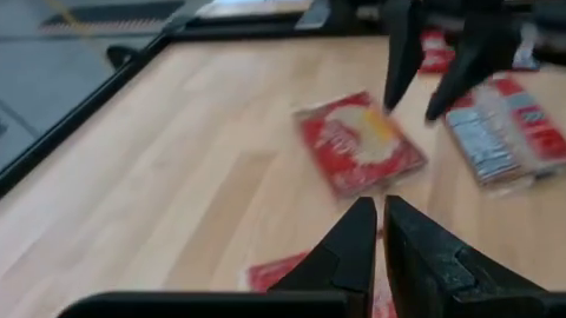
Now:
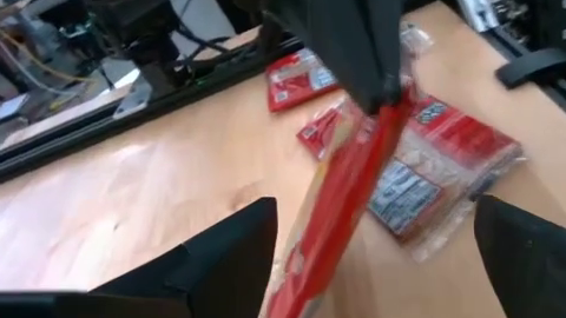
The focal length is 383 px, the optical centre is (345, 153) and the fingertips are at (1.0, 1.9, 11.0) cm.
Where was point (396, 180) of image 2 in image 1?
[493, 149]
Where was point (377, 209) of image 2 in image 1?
[474, 161]
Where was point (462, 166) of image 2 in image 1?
[538, 157]
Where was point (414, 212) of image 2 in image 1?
[495, 171]
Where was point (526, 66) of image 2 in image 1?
out of view
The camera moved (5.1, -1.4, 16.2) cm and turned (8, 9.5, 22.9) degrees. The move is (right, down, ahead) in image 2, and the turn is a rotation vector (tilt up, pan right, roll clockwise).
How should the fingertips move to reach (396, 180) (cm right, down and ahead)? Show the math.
In image 1: (493, 149)
Lens distortion: small
Corrected for the turn = (493, 149) rotated by (-8, -9.5, -22.9) degrees = (423, 158)
Shift in x = 423 - 396 = 27 px
Pixels from centre = 423 - 345 = 78 px
Depth = (focal length * move right - pixels from centre * move ahead) / shift = (383 * 5.1 - 78 * 16.2) / 27 = (1953.3 - 1263.6) / 27 = 689.7 / 27 = 25.5 cm
Right of the camera = (x - centre x) * depth / focal length = (396 - 345) * 25.5 / 383 = 3.4 cm
Down from the camera = (y - centre y) * depth / focal length = (180 - 153) * 25.5 / 383 = 1.8 cm
From the fingertips = (right, down, depth) - fingertips = (3.4, 1.8, 25.5) - (1.0, 1.9, 11.0) = (2.4, -0.1, 14.5) cm
Between the fingers? no
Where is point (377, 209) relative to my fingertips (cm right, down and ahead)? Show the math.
In image 1: (474, 161)
Lens distortion: small
Corrected for the turn = (474, 161) rotated by (-8, -9.5, -22.9) degrees = (412, 175)
Shift in x = 412 - 377 = 35 px
Pixels from centre = 412 - 345 = 67 px
Depth = (focal length * move right - pixels from centre * move ahead) / shift = (383 * 5.1 - 67 * 16.2) / 35 = (1953.3 - 1085.4) / 35 = 867.9 / 35 = 24.8 cm
Right of the camera = (x - centre x) * depth / focal length = (377 - 345) * 24.8 / 383 = 2.1 cm
Down from the camera = (y - centre y) * depth / focal length = (209 - 153) * 24.8 / 383 = 3.6 cm
From the fingertips = (right, down, depth) - fingertips = (2.1, 3.6, 24.8) - (1.0, 1.9, 11.0) = (1.1, 1.7, 13.8) cm
Between the fingers? no
